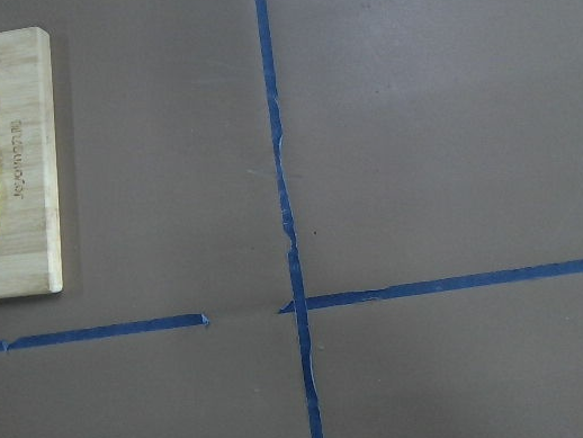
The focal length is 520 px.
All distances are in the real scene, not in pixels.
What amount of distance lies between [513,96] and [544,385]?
0.232m

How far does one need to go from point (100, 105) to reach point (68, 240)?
0.412ft

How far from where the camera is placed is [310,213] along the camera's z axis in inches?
17.32

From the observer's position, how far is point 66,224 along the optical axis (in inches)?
18.72

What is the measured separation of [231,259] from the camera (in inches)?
17.66

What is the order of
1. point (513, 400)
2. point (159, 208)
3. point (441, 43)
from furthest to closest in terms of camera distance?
1. point (159, 208)
2. point (441, 43)
3. point (513, 400)

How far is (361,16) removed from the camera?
0.444m

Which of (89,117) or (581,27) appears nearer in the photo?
(581,27)

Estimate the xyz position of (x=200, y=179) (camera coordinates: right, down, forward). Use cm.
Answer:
(-7.9, -3.5, 45.8)

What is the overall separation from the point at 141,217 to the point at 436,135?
26.4cm

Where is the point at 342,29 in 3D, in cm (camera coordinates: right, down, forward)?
(4.4, -16.4, 44.6)

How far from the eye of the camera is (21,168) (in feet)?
1.535

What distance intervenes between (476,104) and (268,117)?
0.576 ft

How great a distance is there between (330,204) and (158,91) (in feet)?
0.612

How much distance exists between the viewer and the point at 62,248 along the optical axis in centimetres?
47.5

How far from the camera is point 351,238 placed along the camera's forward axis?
17.04 inches

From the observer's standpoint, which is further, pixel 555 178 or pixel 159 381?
pixel 159 381

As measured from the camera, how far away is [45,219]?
462 mm

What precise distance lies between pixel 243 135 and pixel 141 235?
12.6 cm

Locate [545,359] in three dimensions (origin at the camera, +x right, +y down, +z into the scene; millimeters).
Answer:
(198, 110, 402)

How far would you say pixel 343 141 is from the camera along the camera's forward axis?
43.9 cm

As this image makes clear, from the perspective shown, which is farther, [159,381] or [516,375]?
[159,381]

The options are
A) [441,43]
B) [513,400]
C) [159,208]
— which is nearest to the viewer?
[513,400]
